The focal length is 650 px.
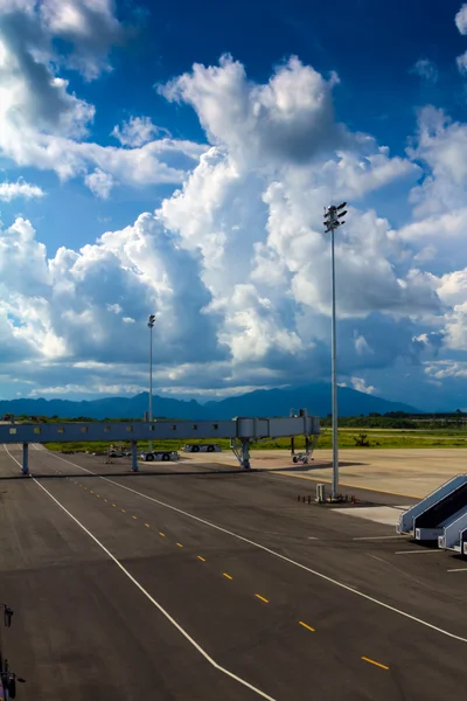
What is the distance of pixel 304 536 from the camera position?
40.3m

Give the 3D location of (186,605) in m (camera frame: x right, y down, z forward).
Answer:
(-1.85, 9.98, 25.41)

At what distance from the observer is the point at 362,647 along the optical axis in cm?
2069

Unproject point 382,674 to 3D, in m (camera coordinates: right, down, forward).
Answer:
(4.25, 9.25, 18.55)

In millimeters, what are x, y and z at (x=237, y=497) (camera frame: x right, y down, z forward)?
(384, 13759, 60969)

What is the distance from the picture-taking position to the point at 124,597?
26.6 m

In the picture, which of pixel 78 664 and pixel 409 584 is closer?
pixel 78 664

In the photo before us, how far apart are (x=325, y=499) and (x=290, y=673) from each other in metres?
38.9

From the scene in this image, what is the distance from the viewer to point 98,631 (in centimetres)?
2238

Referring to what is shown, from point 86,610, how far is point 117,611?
1.20m

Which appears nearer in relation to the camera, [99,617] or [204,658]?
[204,658]

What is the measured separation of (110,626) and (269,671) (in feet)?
22.1

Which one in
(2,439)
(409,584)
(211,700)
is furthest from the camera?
(2,439)

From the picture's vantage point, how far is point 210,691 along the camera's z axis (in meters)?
17.5

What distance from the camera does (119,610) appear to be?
24.8 meters

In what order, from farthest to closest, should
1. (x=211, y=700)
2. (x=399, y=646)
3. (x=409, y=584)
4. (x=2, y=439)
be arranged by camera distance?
1. (x=2, y=439)
2. (x=409, y=584)
3. (x=399, y=646)
4. (x=211, y=700)

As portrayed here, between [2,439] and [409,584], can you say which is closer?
[409,584]

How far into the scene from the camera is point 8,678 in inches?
573

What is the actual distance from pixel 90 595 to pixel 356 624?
11.1 meters

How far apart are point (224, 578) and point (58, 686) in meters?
12.7

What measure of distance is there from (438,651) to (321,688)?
202 inches

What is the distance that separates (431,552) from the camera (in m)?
36.6

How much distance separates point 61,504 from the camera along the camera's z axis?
55.8 metres
